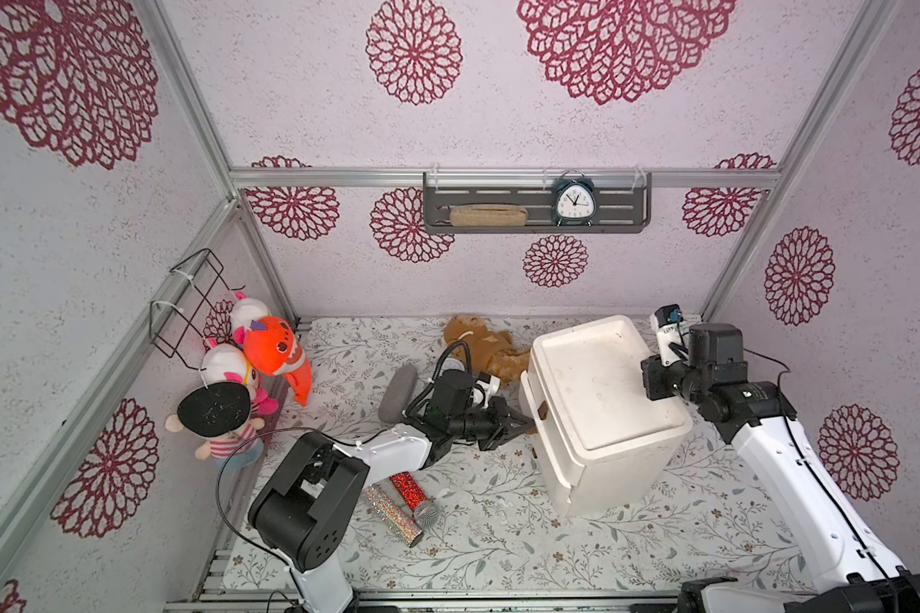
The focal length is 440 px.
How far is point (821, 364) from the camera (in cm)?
87.6
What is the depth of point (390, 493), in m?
0.905
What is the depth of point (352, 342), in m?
1.189
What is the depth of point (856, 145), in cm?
78.4
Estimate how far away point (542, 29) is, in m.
0.761
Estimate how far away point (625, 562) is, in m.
0.832
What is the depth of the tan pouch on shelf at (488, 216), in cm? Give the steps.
Opposite edges: (448, 216), (528, 216)
Real size: about 16.6 cm
Apparent size = 528 - 448 = 80 px
Distance from the camera = focal length * real size / apparent size = 440 * 16.6 / 80 = 91.3 cm
